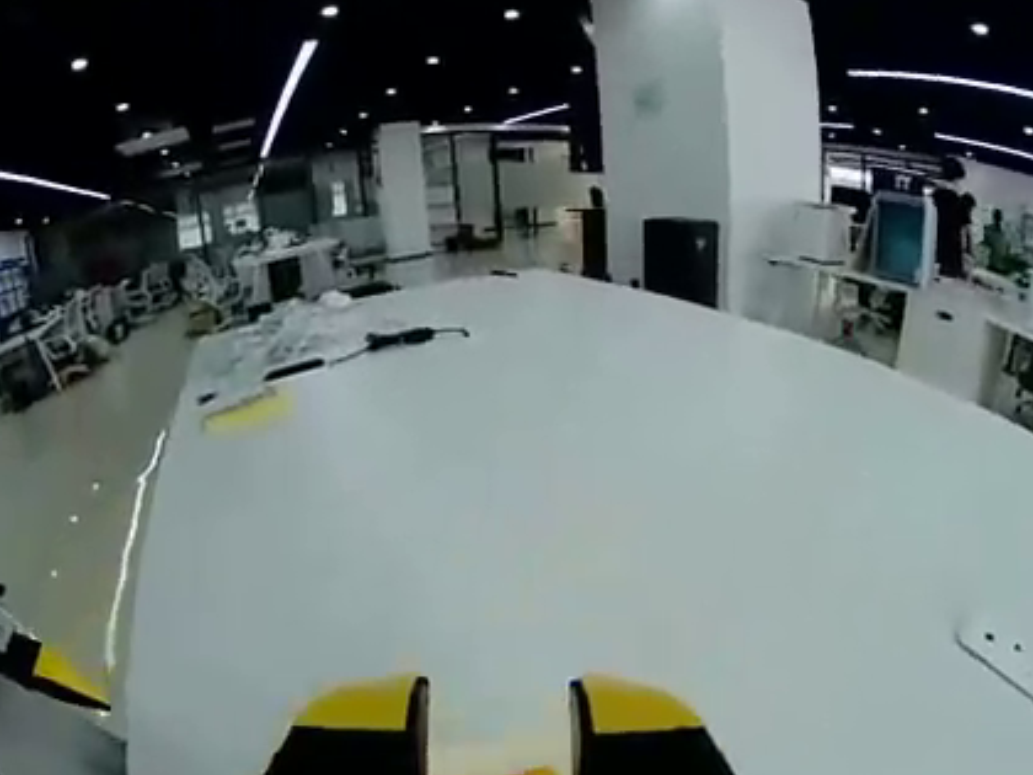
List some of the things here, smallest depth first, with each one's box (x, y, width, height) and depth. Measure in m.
1. yellow sticky note: [204, 391, 86, 42], 0.781 m
2. computer monitor: [868, 192, 67, 93], 1.533 m
3. black speaker: [644, 219, 77, 89], 2.429 m

